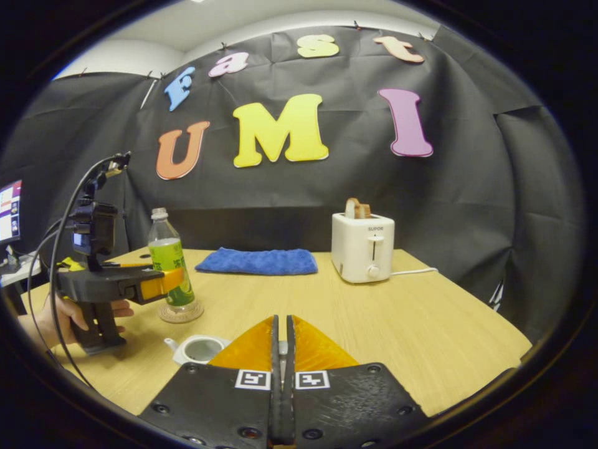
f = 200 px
### What depth would a depth sensor at the camera report for the blue cloth at x=258, y=262?
approximately 55.8 centimeters

### What depth would a depth sensor at the camera report for the toaster at x=363, y=246?
approximately 41.4 centimeters

### What depth would a depth sensor at the camera report for the spot at x=311, y=138?
approximately 62.7 centimeters

### What depth would a depth sensor at the camera report for the spot at x=435, y=274?
approximately 42.1 centimeters

